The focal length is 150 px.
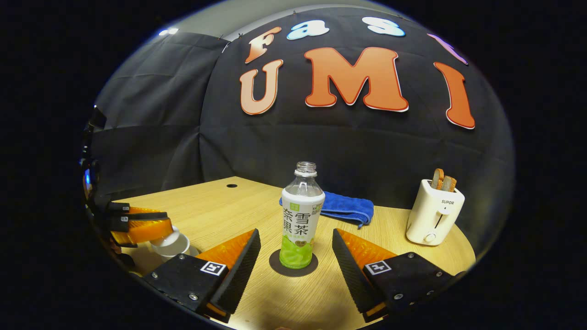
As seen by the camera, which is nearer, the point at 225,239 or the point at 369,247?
the point at 369,247

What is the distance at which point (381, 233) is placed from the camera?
322 millimetres

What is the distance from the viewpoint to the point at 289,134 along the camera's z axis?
1.826 ft

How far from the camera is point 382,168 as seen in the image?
42.3 cm

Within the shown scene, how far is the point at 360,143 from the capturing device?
17.31 inches

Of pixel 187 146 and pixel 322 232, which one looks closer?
pixel 322 232

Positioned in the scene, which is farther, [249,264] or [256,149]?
[256,149]

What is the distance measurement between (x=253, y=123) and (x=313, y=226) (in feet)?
1.950

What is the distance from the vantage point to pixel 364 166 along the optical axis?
454 mm

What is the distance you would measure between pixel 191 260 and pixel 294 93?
0.603m

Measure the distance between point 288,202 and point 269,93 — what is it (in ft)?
1.900

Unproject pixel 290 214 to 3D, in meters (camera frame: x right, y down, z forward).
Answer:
(-0.006, 0.066, 0.179)

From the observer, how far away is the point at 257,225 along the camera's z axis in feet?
1.187

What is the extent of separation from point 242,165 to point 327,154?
454mm

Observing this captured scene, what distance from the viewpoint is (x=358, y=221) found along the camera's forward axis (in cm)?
38.6

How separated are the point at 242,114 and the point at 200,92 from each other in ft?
1.657

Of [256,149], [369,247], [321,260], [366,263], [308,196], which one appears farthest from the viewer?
[256,149]

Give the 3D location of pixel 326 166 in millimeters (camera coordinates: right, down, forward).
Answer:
(115, -11, 523)

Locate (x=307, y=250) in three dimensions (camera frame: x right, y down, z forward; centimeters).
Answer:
(1.9, 15.0, 20.1)

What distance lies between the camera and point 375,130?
1.315ft

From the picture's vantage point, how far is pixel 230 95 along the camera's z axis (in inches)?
26.71

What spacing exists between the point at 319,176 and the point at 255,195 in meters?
0.267

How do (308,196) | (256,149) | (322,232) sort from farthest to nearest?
(256,149)
(322,232)
(308,196)
